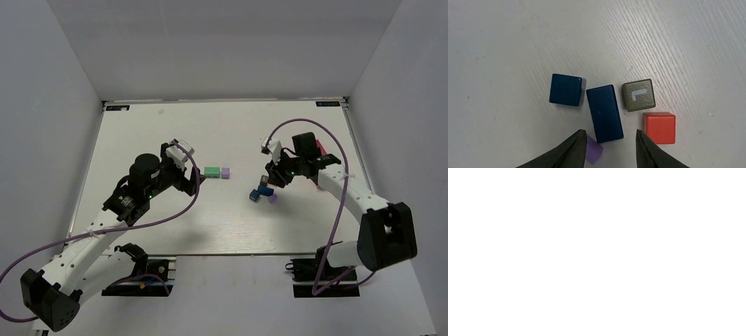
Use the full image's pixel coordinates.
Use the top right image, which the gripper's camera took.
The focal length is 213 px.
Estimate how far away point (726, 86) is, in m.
0.239
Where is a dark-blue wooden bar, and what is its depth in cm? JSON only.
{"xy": [604, 113], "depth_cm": 22.8}
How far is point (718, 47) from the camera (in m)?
0.234
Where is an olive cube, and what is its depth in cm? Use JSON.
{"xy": [639, 94], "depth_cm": 21.1}
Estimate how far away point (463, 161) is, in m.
0.250
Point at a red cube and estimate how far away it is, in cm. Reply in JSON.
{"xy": [658, 127], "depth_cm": 21.5}
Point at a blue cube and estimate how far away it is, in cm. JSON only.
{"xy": [566, 89], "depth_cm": 21.1}
